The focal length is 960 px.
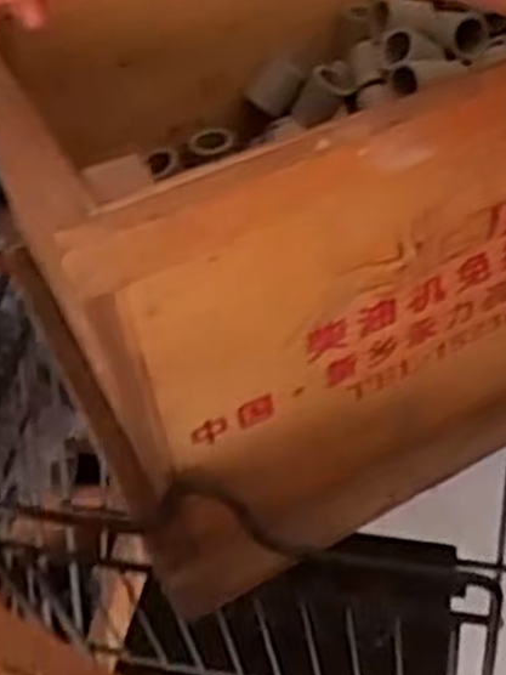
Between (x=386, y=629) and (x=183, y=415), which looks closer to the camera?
(x=183, y=415)

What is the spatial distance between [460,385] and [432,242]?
0.120 metres

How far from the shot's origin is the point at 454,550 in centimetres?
73.7

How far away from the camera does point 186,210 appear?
1.121ft

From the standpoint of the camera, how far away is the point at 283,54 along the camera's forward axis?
2.126ft

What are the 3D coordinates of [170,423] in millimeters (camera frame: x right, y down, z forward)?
(-36, 37, 436)

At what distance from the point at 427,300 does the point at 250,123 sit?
27.0 cm

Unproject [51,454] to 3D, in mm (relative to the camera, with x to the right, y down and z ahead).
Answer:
(-212, 121, 1062)

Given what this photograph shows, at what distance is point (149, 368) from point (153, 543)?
0.141m

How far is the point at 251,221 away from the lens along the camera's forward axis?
0.361 m

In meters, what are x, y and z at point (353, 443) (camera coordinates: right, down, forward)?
(0.053, 0.054, 0.506)

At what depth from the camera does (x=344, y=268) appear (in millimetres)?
418

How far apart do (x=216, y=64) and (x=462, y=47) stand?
0.170m

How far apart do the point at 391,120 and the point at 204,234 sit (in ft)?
0.276

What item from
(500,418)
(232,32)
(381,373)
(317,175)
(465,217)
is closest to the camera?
(317,175)

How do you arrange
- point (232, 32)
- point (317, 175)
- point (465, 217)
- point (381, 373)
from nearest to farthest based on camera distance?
point (317, 175) < point (465, 217) < point (381, 373) < point (232, 32)

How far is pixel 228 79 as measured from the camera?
65.0 centimetres

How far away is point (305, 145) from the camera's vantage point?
35.8 cm

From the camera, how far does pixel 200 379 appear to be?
426 millimetres

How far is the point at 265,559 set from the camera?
19.95 inches

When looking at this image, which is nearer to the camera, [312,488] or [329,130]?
[329,130]

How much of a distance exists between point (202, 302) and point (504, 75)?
153 mm

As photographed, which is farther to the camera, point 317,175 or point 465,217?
point 465,217
